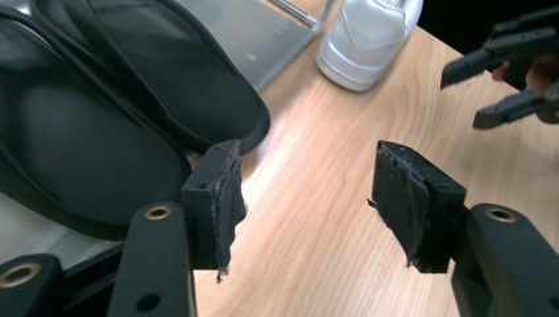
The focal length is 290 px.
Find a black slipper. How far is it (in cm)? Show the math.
Location: (90, 167)
Opposite edges: (8, 194), (104, 86)
Apparent size = √((104 − 8)² + (194 − 86)²) = 144 px
Physical size ≈ 10.0 cm
Distance from the camera = focal length × physical size ÷ apparent size = 290 × 10.0 ÷ 144 = 20.1 cm
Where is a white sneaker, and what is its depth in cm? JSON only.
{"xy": [367, 36], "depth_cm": 29.2}
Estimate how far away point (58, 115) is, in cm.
21.6
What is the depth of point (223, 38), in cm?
34.3
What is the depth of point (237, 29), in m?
0.36
